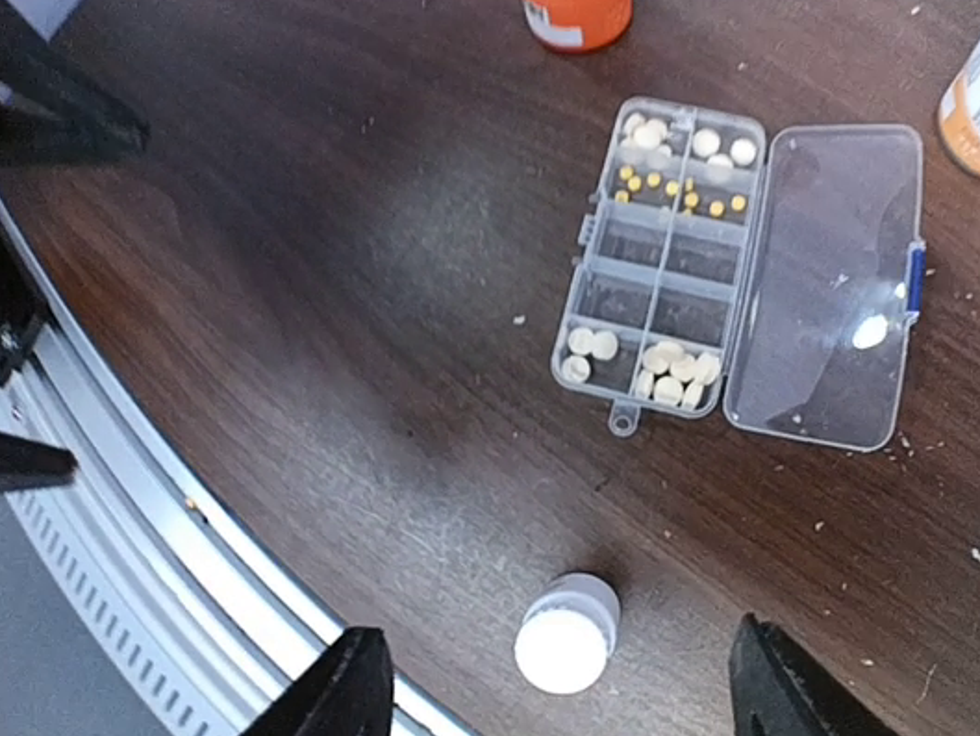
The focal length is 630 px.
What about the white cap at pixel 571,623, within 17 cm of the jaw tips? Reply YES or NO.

YES

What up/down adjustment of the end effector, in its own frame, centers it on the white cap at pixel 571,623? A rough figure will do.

down by 7 cm

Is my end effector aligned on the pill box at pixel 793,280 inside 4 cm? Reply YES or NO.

NO

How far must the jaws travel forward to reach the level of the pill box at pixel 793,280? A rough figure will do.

around 16 cm

